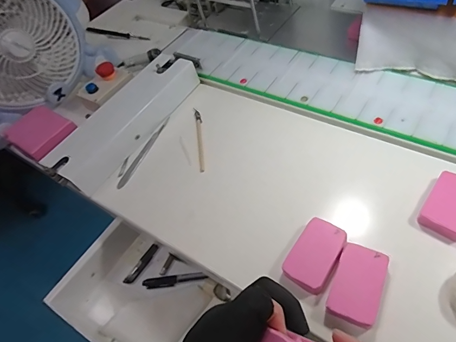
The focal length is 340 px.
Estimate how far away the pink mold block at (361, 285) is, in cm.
33.4
